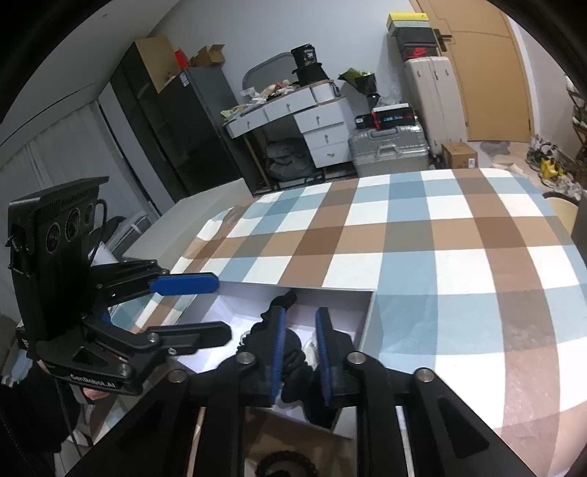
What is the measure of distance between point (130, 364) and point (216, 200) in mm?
539

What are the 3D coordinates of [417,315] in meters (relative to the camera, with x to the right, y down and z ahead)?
(0.106, 0.055, 0.180)

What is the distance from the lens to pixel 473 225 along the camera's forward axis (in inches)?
8.81

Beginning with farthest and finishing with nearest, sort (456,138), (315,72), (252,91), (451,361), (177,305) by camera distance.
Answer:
(252,91), (315,72), (456,138), (177,305), (451,361)

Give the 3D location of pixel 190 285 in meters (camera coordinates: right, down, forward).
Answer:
(-0.090, 0.025, 0.169)

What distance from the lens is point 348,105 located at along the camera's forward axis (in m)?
1.460

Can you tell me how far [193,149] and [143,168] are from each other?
1116 millimetres

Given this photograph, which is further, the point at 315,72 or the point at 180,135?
the point at 180,135

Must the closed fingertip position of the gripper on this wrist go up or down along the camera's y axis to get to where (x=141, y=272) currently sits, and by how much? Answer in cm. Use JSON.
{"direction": "up", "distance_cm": 2.1}

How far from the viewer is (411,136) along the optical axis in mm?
1026

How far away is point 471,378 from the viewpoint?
11.5 centimetres

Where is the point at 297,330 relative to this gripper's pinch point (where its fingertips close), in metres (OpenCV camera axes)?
(-0.004, 0.038, 0.087)

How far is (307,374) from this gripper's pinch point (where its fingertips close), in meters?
0.050

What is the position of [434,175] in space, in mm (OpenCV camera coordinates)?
(248, -147, 345)

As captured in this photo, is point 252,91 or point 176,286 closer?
point 176,286

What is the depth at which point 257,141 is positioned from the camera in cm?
192.4

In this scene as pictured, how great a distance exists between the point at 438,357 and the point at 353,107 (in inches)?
75.81

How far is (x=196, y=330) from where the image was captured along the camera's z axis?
11.6cm

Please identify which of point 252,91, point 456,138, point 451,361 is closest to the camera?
point 451,361

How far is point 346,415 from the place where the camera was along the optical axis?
98 mm

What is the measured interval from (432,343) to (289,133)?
2138mm

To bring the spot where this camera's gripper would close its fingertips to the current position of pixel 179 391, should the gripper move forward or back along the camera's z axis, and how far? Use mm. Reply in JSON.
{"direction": "back", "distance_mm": 73}

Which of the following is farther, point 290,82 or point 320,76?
point 290,82

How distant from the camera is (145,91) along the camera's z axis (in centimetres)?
150.2

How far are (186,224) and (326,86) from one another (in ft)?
4.525

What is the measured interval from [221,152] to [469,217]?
2.001 m

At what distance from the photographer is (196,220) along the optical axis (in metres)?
0.507
